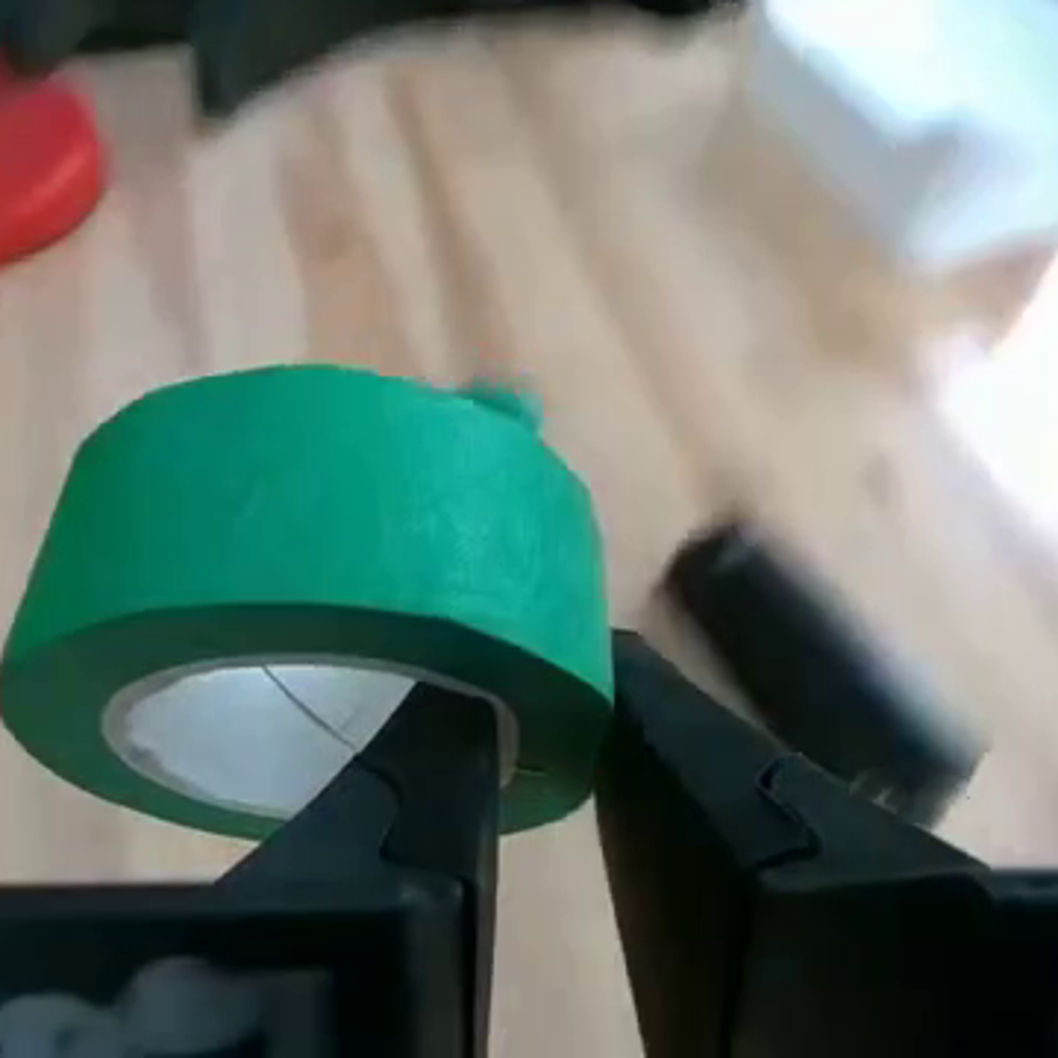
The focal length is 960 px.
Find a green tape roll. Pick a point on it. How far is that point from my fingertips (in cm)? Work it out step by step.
Where the fingertips would meet: at (564, 690), depth ≈ 10.9 cm
Green tape roll: at (327, 515), depth ≈ 7.9 cm
Ahead = object depth − fingertip depth = 7.9 − 10.9 = -3.0 cm
Right of the fingertips ≈ -2.2 cm
Down from the fingertips ≈ -1.9 cm
Straight-line distance = √(ahead² + right² + down²) = √((-3.0)² + (-2.2)² + (-1.9)²) = 4.2 cm
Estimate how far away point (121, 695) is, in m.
0.091
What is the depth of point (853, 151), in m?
0.463
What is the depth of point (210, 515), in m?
0.080
